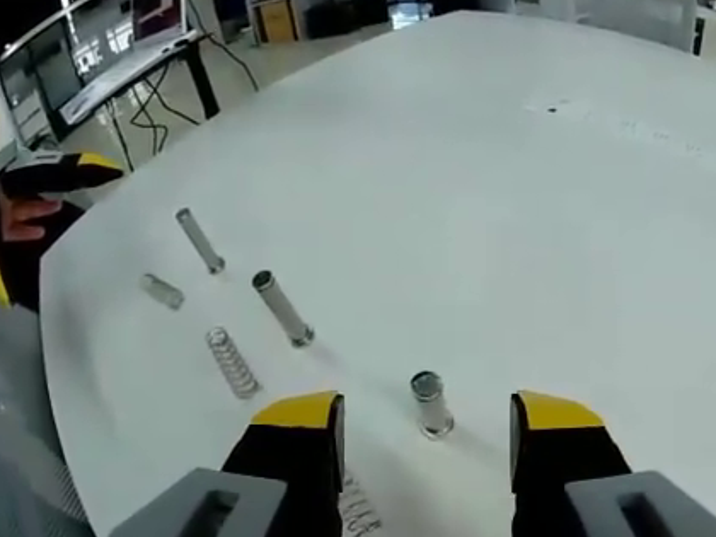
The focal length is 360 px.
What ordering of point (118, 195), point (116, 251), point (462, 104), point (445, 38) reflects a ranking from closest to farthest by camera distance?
point (116, 251) → point (462, 104) → point (118, 195) → point (445, 38)

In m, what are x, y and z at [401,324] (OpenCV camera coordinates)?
(0.025, 0.034, 0.213)

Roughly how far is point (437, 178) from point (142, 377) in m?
0.294

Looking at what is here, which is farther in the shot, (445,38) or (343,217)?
(445,38)

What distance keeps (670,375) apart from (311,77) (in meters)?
0.666

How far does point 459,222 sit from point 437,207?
0.084 ft

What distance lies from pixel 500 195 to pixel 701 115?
15.39 inches

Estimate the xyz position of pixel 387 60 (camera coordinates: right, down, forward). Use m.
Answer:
(0.044, -0.378, 0.579)

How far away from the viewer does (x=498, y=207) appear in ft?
0.855

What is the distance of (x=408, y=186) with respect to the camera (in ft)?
0.991

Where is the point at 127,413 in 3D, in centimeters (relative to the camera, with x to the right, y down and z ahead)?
(-17.3, 10.7, 20.9)

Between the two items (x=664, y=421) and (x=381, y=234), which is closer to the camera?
(x=664, y=421)

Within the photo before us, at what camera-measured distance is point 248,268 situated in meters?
0.279

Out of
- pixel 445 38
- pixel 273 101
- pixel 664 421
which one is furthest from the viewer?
pixel 445 38

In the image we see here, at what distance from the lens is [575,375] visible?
6.35 inches

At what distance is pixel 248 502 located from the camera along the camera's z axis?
60 mm

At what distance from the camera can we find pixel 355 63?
59.9cm

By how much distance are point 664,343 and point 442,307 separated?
0.142 m

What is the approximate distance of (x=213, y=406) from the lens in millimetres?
202

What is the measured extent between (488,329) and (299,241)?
0.530 feet

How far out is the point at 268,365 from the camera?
21.5 cm

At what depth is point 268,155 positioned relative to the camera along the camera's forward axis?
15.84 inches
